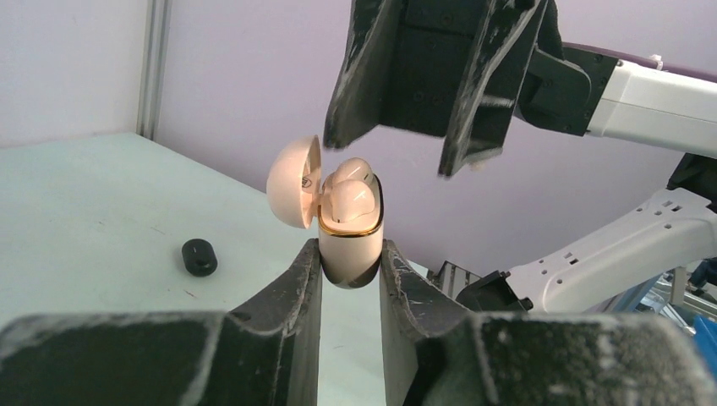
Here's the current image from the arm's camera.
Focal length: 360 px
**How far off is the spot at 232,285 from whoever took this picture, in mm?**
475 mm

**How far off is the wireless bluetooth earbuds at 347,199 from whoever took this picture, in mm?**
118 mm

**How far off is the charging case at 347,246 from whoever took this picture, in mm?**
117 mm

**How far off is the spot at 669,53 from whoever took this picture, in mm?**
537 mm

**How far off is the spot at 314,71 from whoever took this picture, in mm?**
687 mm

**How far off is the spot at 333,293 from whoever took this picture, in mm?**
529 mm

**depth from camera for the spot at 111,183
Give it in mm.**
594 mm

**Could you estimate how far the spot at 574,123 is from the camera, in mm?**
260 mm

